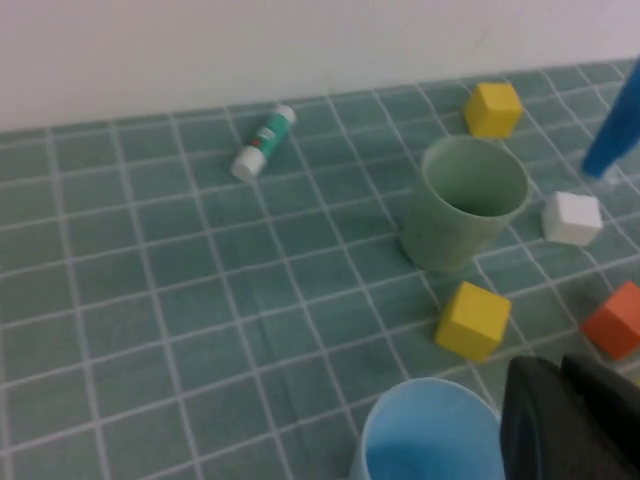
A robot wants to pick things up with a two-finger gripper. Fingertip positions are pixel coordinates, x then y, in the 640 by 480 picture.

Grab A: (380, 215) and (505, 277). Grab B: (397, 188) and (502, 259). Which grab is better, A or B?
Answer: B

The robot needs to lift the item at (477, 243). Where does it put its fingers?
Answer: [[405, 170], [526, 223]]

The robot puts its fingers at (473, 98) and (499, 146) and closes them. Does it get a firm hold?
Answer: Yes

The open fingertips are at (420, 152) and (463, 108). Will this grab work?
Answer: No

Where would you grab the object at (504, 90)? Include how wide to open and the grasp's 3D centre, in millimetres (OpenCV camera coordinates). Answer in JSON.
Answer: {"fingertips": [[464, 98], [487, 146]], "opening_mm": 68, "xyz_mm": [144, -117, 575]}

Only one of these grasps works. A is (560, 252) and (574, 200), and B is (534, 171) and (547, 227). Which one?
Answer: A

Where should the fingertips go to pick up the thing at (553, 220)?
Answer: [[537, 198], [596, 253]]

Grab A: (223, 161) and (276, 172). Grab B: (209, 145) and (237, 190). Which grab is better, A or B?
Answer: A

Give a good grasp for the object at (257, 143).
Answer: [[247, 132], [278, 175]]

